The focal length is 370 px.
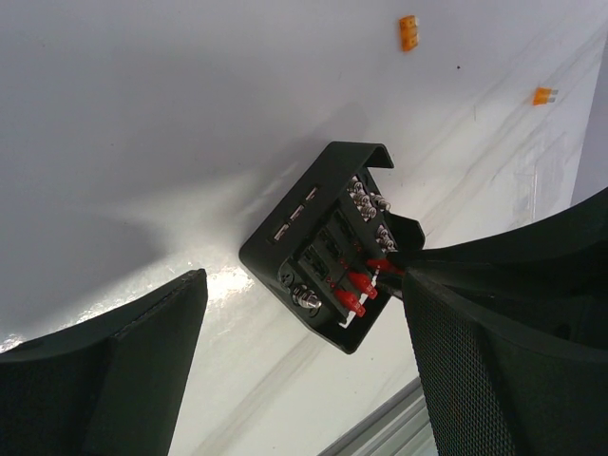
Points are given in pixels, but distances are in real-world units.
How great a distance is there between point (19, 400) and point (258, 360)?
0.171 meters

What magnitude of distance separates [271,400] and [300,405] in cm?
3.1

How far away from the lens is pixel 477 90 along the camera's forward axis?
303 mm

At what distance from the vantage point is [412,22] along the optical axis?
22.5 centimetres

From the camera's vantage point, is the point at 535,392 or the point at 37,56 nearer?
the point at 535,392

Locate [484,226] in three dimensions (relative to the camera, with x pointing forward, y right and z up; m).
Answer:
(0.383, 0.185, 0.003)

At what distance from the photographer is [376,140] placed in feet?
0.780

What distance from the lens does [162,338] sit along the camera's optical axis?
0.106 meters

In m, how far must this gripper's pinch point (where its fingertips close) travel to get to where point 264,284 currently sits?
0.056

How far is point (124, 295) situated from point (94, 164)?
2.19 inches

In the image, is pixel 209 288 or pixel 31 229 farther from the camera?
pixel 209 288

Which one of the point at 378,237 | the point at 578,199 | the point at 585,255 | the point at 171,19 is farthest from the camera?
the point at 578,199

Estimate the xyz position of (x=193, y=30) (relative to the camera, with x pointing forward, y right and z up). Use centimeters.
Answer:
(14.7, -4.5, 7.9)

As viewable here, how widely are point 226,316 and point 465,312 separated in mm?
129

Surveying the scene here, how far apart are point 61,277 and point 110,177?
0.042 metres

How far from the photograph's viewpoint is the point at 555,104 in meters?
0.427

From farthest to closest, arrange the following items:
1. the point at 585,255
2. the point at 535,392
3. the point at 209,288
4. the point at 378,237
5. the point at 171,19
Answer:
the point at 378,237, the point at 209,288, the point at 171,19, the point at 585,255, the point at 535,392

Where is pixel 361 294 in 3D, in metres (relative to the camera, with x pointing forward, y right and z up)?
(0.221, 0.033, -0.039)

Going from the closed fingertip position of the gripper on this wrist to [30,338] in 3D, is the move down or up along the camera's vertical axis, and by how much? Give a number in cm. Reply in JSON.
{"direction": "down", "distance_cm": 2.2}

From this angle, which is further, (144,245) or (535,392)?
(144,245)

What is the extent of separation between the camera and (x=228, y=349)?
20.0 centimetres

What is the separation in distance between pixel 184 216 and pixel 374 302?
125 mm

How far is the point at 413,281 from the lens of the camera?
5.36 inches

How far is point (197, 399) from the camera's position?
0.193 meters

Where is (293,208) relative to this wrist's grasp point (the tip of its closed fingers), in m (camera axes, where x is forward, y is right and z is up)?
(0.039, 0.000, 0.029)

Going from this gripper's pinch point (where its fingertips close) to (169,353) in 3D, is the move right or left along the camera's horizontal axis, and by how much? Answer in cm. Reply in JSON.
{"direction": "left", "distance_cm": 3.5}

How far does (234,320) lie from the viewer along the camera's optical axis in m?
0.198
